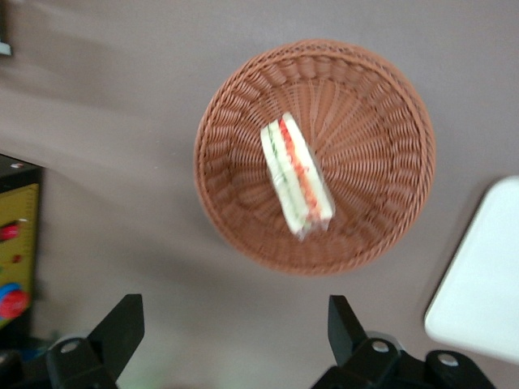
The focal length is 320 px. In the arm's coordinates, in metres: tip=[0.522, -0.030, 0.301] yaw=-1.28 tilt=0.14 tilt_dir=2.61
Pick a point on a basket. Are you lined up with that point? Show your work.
Basket: at (361, 115)
Where the gripper would land: (272, 184)
Gap right in the picture ≈ 0.113 m
Gap up in the picture ≈ 0.091 m
Picture right, in the arm's axes = (cos(yaw), sin(yaw)) = (cos(-1.28), sin(-1.28)) = (0.287, -0.958)
Picture up, in the arm's axes = (-sin(yaw), cos(yaw)) = (0.958, 0.287)
Move = gap right * picture right + gap up * picture up = 0.113 * (0.287, -0.958) + 0.091 * (0.958, 0.287) = (0.120, -0.082) m
New position = tip + move = (0.522, -0.030) + (0.120, -0.082) = (0.642, -0.112) m
Length of the move = sqrt(0.120^2 + (-0.082)^2) = 0.145 m
Lined up (within 0.02 m)? 0.145 >= 0.02, so no
